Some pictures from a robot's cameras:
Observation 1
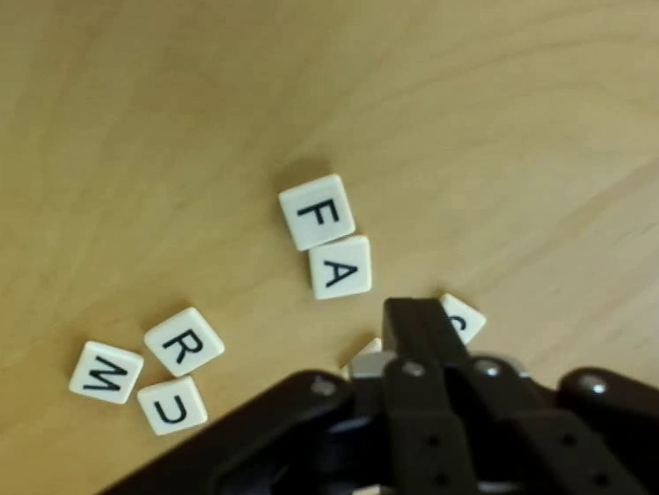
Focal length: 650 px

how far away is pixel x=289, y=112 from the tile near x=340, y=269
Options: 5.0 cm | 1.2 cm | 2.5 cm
5.0 cm

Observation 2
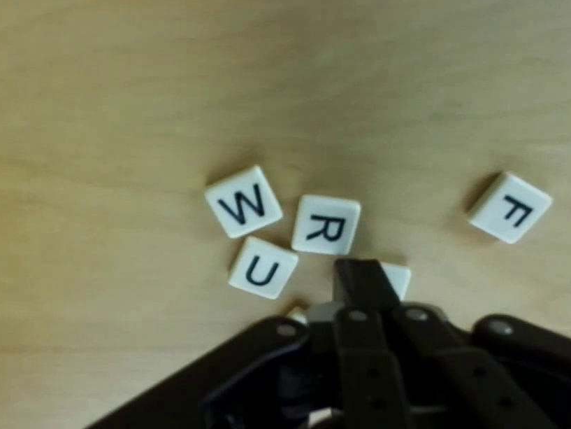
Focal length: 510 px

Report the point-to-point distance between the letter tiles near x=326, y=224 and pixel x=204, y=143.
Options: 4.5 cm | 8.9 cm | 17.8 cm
4.5 cm

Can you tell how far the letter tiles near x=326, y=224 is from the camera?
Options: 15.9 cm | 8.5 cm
15.9 cm

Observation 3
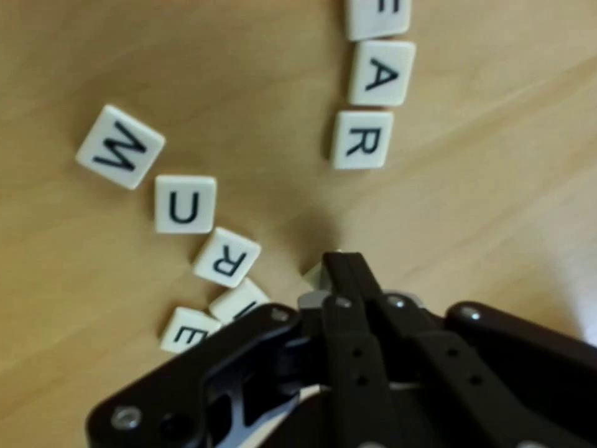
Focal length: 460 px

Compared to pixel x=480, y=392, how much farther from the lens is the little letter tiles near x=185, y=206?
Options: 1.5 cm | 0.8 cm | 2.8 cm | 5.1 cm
5.1 cm

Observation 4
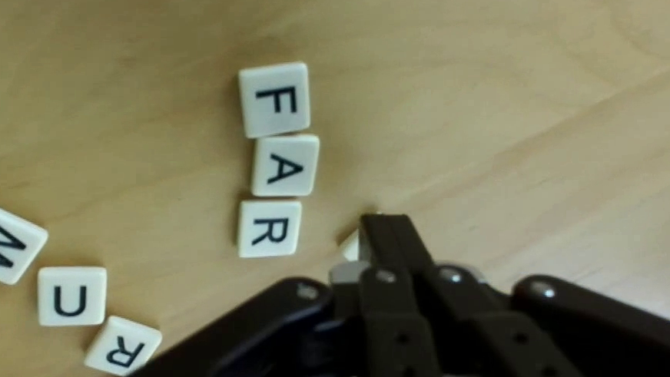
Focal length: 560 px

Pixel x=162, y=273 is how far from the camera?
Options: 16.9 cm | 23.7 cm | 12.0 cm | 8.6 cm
16.9 cm

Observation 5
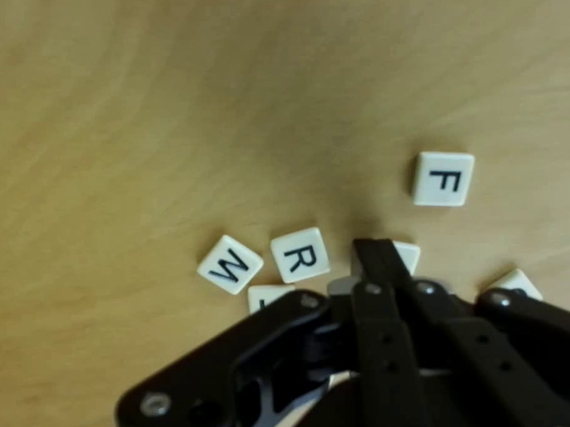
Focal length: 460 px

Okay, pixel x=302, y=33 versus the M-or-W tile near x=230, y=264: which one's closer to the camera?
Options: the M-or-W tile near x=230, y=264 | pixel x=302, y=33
pixel x=302, y=33

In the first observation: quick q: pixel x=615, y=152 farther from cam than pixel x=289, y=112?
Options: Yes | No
Yes

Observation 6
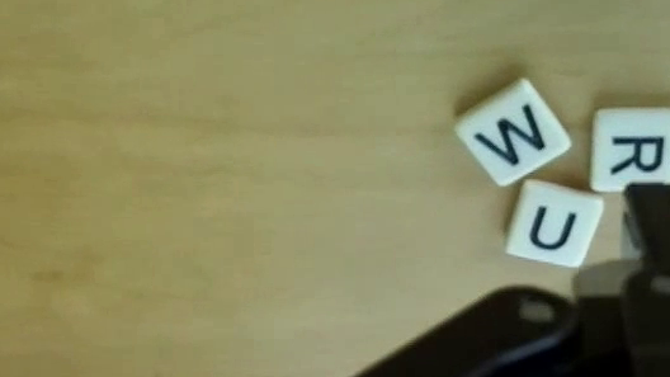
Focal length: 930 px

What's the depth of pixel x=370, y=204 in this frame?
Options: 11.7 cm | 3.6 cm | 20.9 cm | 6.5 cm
20.9 cm

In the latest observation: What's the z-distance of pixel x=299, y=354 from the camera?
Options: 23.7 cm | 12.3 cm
23.7 cm

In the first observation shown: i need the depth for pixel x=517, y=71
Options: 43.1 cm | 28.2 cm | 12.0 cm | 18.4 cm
18.4 cm

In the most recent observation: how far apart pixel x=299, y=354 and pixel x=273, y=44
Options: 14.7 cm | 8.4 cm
8.4 cm

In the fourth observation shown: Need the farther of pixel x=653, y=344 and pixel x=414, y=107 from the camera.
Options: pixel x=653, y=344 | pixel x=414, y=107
pixel x=414, y=107

